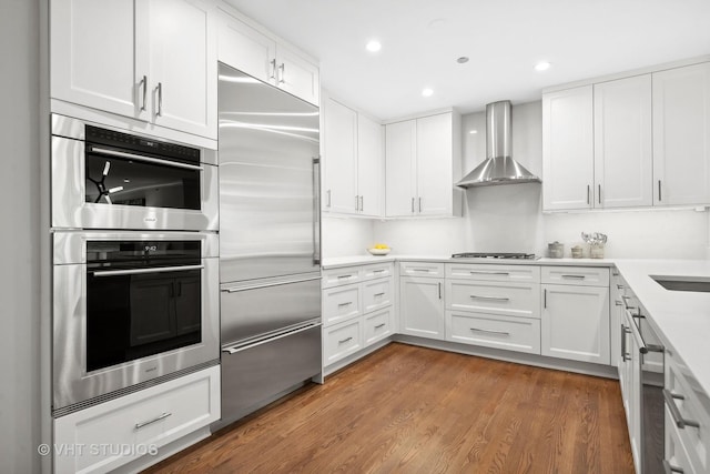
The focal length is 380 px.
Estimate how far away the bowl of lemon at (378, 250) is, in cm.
435.2
